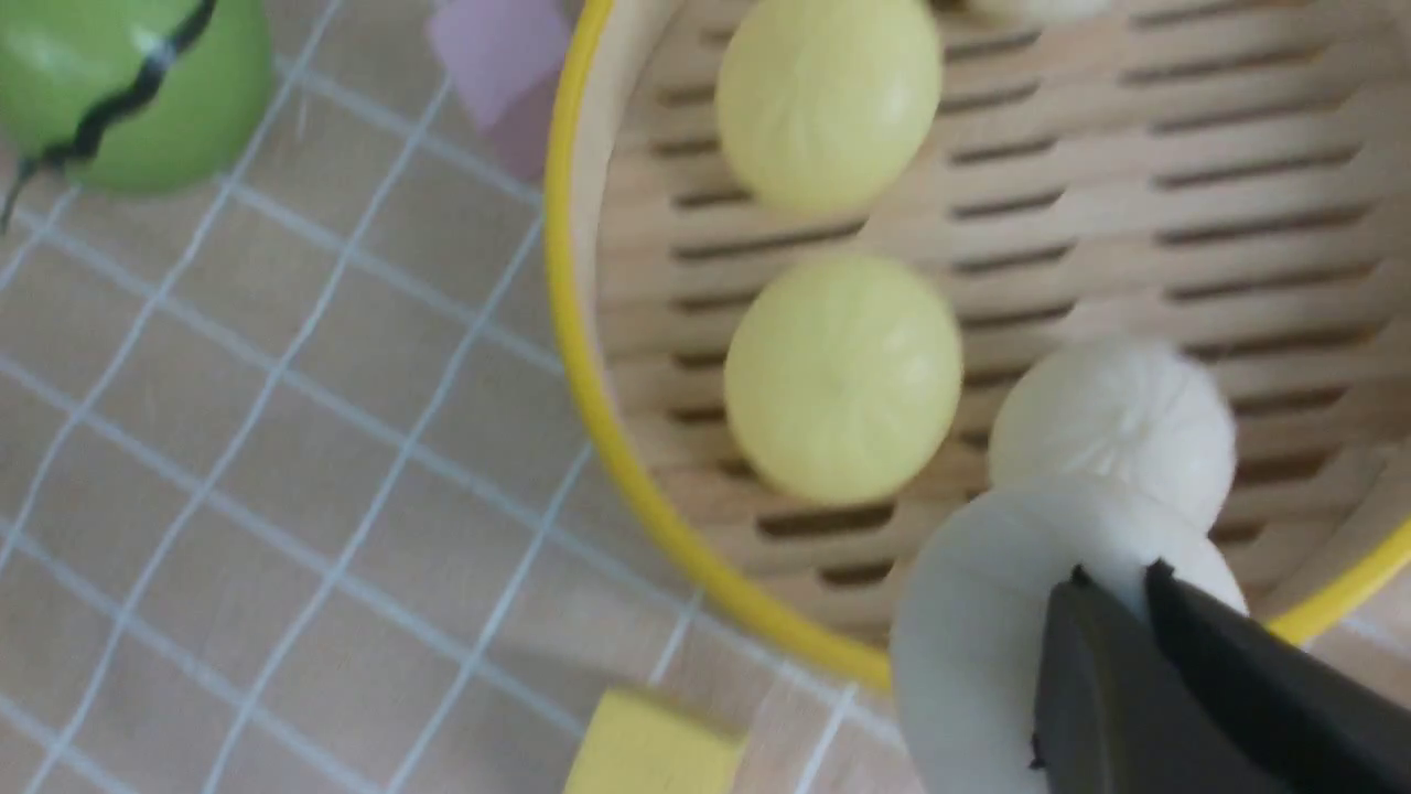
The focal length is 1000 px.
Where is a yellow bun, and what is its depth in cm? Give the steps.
Location: (830, 70)
Edges: (717, 106), (937, 106)
Size in pixels = 937 - 717 = 220 px
Actual size: about 5.5 cm
Distance = focal length * actual size / size in pixels = 1000 * 5.5 / 220 = 25.0 cm
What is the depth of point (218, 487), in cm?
31.2
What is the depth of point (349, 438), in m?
0.308
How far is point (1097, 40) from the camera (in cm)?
26.3
